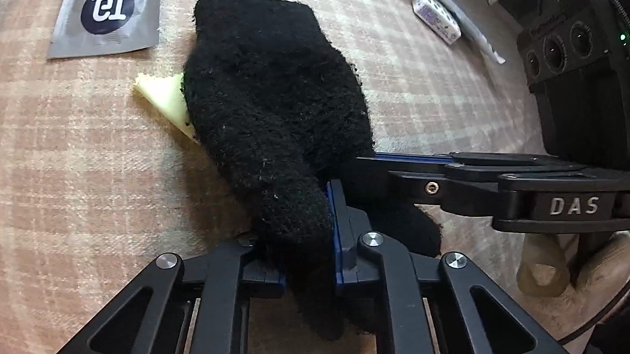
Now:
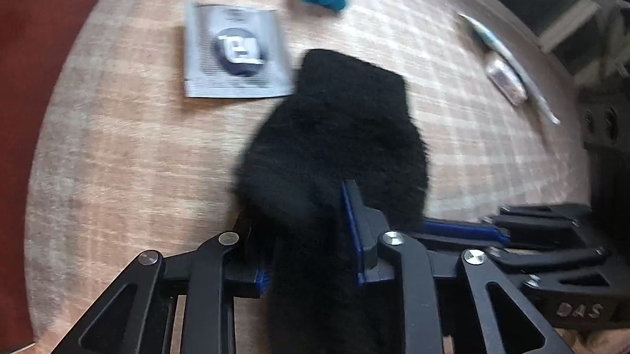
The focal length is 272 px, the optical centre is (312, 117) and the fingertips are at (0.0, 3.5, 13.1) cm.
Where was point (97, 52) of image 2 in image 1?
out of view
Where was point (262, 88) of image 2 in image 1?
[119, 43]
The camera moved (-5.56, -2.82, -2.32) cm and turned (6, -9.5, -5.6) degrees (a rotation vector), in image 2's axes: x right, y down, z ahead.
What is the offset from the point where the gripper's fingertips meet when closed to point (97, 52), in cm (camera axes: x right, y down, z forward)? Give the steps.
Same point in image 1: out of view, so can't triangulate
Depth ≈ 13.3 cm
Right of the camera ≈ -14.0 cm
Down from the camera ≈ -4.2 cm
From the fingertips = (right, down, depth) - fingertips = (-14.0, -4.2, 13.3) - (0.0, 3.5, 13.1) = (-14.0, -7.7, 0.2) cm
Between the fingers? no
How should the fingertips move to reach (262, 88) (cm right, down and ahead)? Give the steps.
Same point in image 1: (119, 43)
Lens distortion: too large to triangulate
Depth ≈ 16.8 cm
Right of the camera = (x - centre x) * depth / focal length = (262 - 312) * 16.8 / 272 = -3.1 cm
Down from the camera = (y - centre y) * depth / focal length = (88 - 117) * 16.8 / 272 = -1.8 cm
From the fingertips = (right, down, depth) - fingertips = (-3.1, -1.8, 16.8) - (0.0, 3.5, 13.1) = (-3.1, -5.3, 3.7) cm
Between the fingers? no
